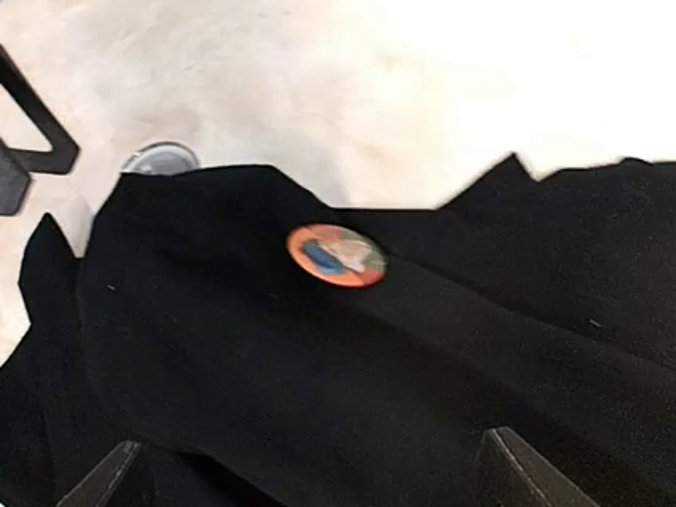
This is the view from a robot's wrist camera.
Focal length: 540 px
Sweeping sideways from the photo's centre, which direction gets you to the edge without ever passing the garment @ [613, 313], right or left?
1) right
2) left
2
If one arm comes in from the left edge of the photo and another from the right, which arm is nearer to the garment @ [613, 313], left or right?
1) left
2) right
2
